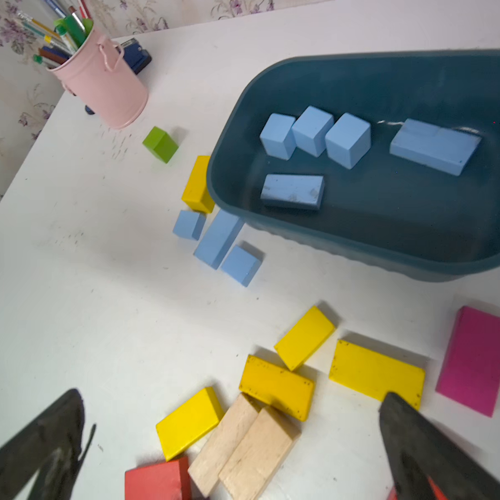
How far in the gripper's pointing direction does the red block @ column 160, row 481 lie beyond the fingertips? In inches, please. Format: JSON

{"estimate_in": 2.7}

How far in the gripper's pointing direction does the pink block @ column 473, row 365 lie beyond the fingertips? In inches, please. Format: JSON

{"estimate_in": 2.9}

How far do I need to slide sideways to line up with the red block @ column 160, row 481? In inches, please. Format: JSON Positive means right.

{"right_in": -2.5}

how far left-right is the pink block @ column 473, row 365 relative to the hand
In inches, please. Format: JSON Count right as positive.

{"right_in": 6.3}

